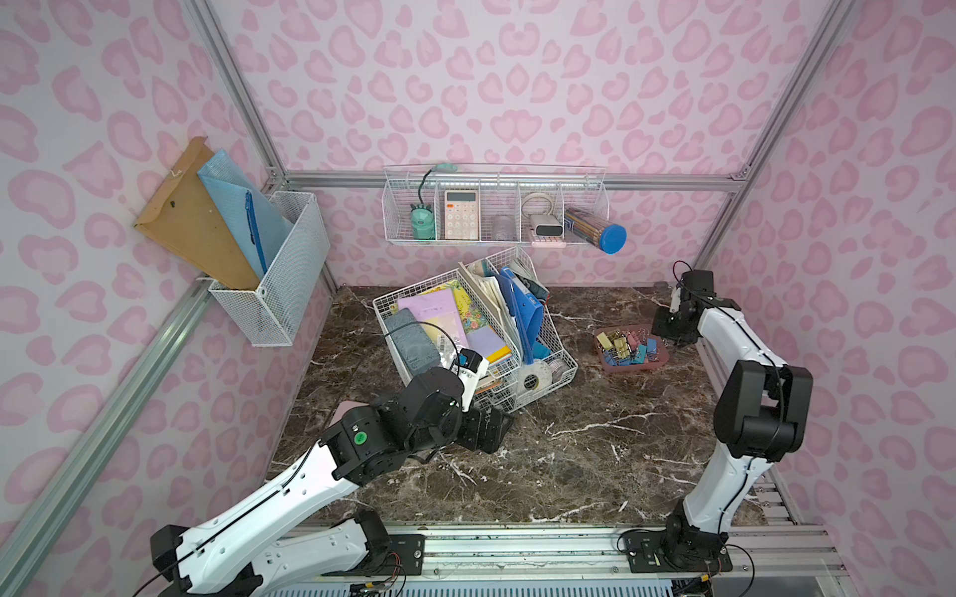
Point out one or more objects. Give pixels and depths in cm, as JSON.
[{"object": "pink calculator", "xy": [461, 207], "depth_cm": 96.3}, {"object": "large white tape roll", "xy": [543, 373], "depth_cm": 94.9}, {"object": "blue pen", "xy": [255, 237], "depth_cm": 68.9}, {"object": "small pink grey device", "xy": [546, 230], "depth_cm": 90.8}, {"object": "blue file folder", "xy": [526, 310], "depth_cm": 89.5}, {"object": "brown paper envelope", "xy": [188, 225], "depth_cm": 70.2}]
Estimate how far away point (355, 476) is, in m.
0.431
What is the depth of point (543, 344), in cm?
107.2
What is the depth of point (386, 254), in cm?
117.4
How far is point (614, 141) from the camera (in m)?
0.919
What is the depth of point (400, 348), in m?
0.777
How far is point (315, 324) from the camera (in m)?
1.185
